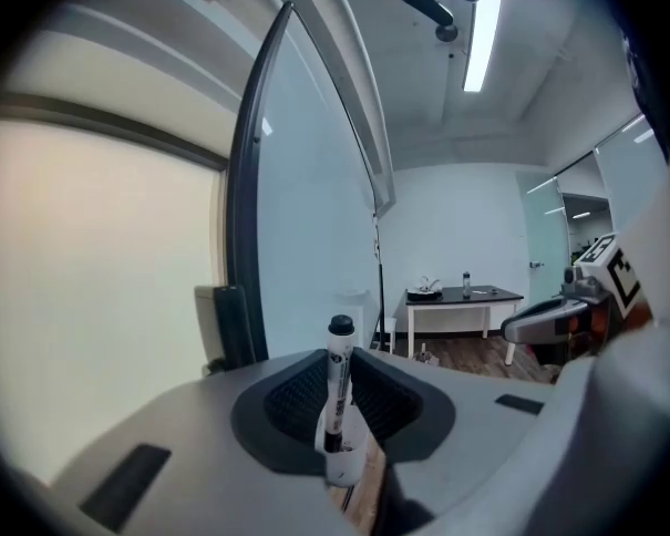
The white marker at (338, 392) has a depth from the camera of 11 cm.
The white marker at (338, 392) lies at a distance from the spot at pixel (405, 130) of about 318 cm.
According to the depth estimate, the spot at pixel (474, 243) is 186 cm from the camera.
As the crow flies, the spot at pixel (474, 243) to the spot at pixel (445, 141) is 158 cm.
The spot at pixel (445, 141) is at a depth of 186 cm.
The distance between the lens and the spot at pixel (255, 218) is 12 cm.
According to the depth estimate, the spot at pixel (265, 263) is 14 cm from the camera.
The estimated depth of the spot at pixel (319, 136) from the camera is 26 cm.
